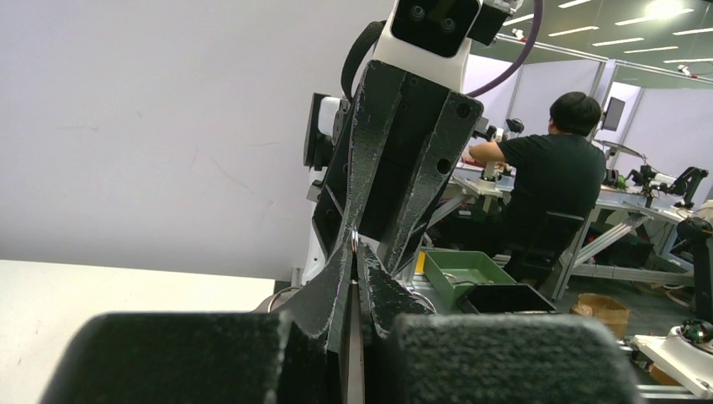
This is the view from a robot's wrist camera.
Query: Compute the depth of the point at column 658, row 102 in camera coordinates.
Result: Around 3.094 m.
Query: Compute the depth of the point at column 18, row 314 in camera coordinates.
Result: Around 0.612 m.
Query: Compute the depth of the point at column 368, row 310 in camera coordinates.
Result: Around 0.079 m.
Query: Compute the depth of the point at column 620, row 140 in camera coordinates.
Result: Around 3.280 m.
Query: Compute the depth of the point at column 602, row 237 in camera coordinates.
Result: Around 2.784 m.
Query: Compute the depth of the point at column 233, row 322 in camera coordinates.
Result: Around 0.033 m.
